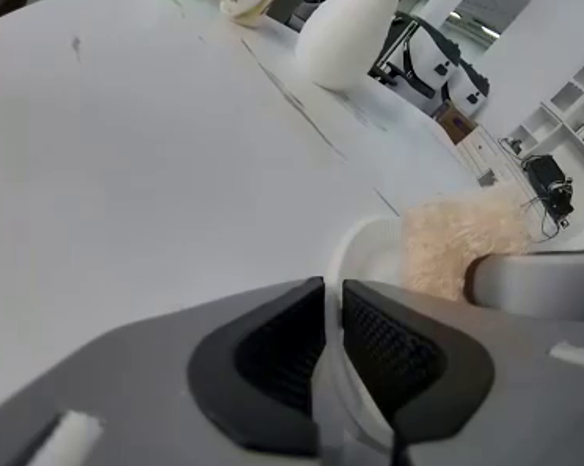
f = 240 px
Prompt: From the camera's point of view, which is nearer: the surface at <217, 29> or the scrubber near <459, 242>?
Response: scrubber near <459, 242>

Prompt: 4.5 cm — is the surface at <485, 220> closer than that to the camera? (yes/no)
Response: No.

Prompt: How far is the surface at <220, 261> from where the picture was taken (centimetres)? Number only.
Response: 10.9

